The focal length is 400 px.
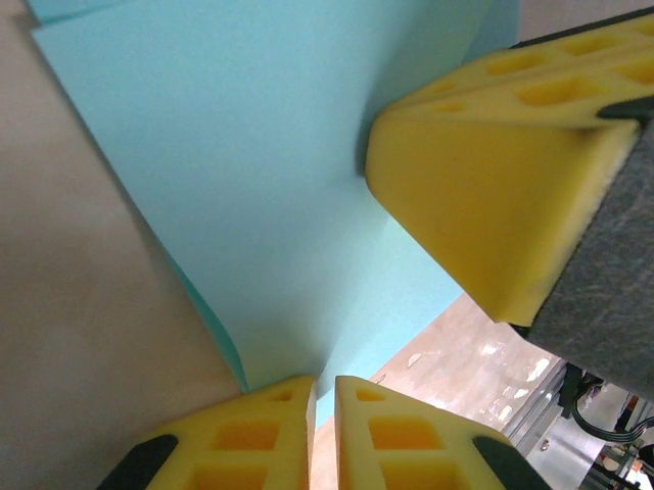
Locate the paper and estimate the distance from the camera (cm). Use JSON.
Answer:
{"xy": [267, 174], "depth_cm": 6.6}

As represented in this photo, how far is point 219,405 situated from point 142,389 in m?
0.015

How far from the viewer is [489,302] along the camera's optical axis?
63 millimetres

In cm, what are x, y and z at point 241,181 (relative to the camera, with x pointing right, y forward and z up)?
(-1.2, 6.4, 1.1)

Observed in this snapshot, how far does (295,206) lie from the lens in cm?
7.2

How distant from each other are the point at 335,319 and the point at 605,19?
0.083 meters

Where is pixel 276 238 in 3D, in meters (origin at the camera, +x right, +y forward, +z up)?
(-0.008, 0.072, 0.002)

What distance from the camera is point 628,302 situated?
5.6 centimetres

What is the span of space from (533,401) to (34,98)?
290 mm

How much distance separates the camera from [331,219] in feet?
0.259

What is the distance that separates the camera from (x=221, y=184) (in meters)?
0.061

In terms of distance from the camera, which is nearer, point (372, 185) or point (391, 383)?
point (372, 185)

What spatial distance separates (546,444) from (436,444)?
1.091 feet

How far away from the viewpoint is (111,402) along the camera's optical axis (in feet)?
0.205

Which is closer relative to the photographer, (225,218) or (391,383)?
(225,218)

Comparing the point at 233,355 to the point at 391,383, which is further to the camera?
the point at 391,383

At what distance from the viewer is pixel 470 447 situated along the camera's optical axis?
6.1 cm

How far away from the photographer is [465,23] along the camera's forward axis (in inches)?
3.30
